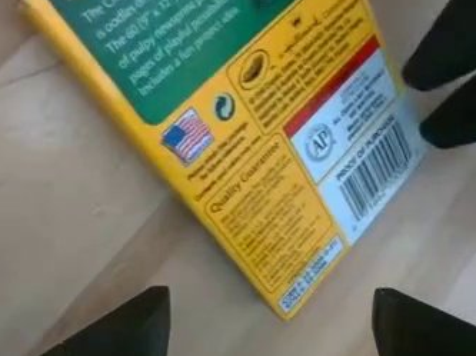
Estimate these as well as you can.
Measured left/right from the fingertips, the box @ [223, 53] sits 11 mm left.
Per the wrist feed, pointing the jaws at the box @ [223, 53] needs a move up.
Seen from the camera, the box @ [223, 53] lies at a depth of 95 mm.
